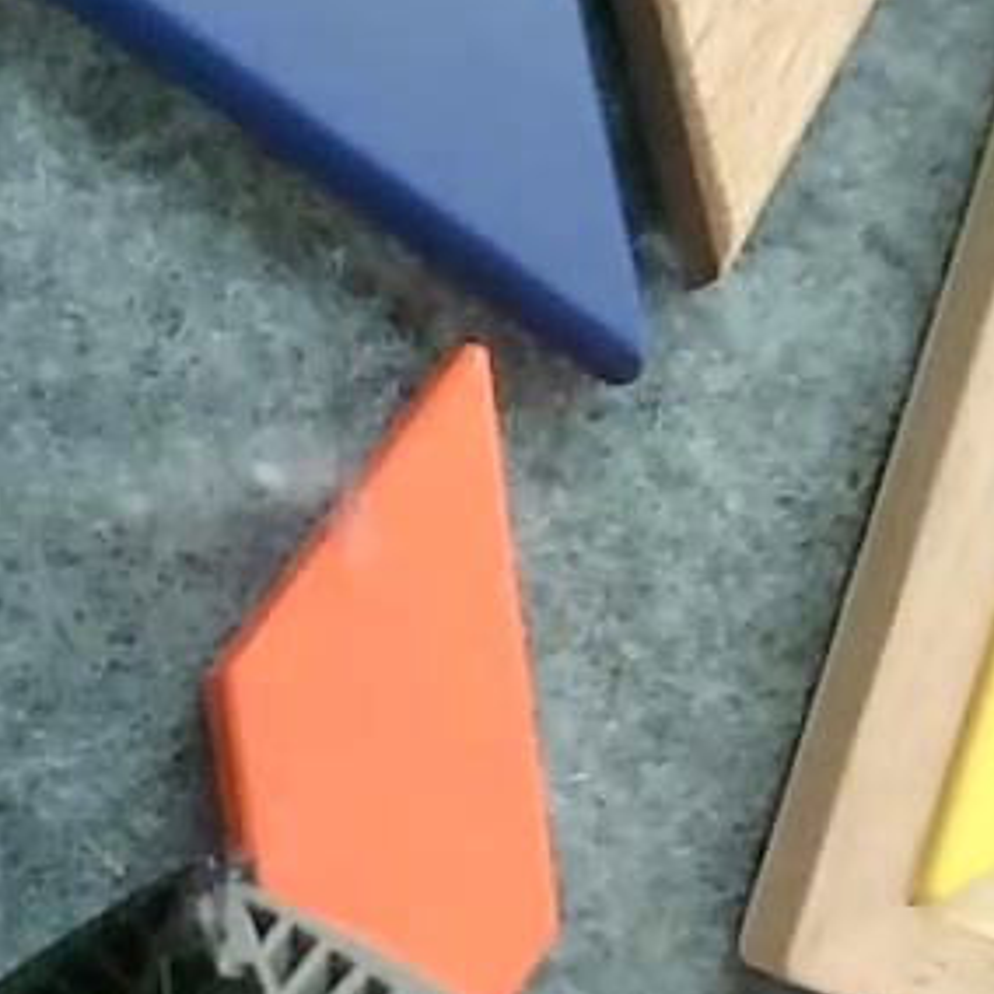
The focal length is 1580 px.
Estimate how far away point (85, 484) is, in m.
0.12
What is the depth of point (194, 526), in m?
0.13
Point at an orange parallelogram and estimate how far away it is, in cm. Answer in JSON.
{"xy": [386, 708], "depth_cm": 12.1}
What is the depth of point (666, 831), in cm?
13.7
